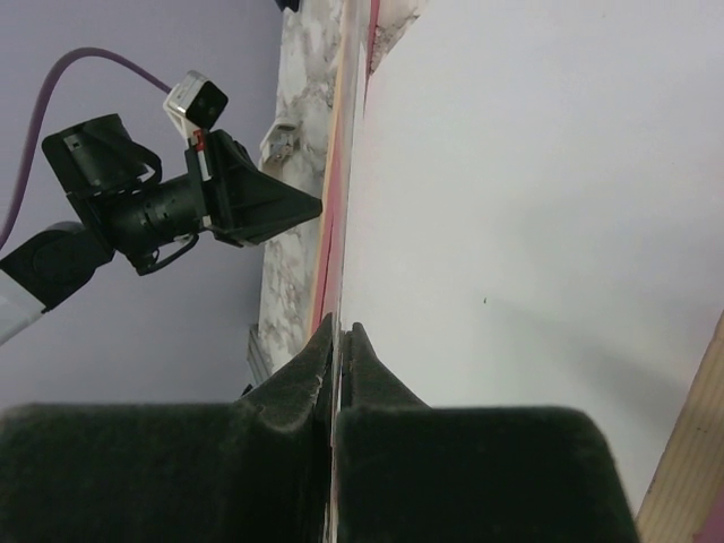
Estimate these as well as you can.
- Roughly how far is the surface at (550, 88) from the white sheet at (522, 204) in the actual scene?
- 5.0 cm
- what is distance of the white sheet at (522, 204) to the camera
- 20.4 cm
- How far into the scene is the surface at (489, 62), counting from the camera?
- 22.4 cm
